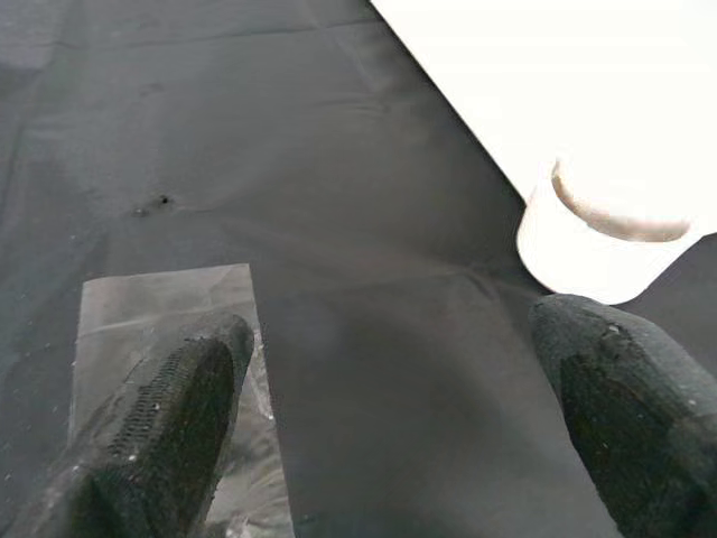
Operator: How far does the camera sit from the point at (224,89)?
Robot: Approximately 13 in.
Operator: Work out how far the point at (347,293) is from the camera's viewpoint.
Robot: Its depth is about 9 in.
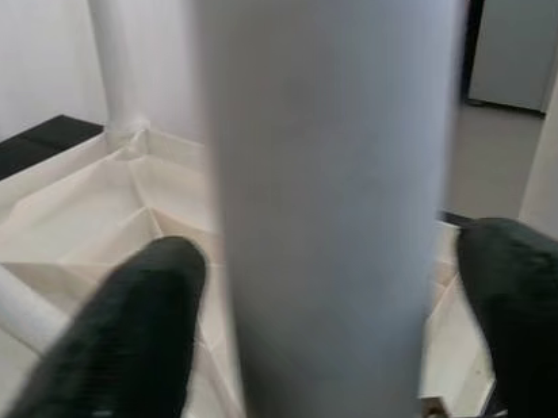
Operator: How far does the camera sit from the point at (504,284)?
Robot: Approximately 3 in.
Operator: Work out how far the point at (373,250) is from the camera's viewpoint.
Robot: Its depth is about 3 in.
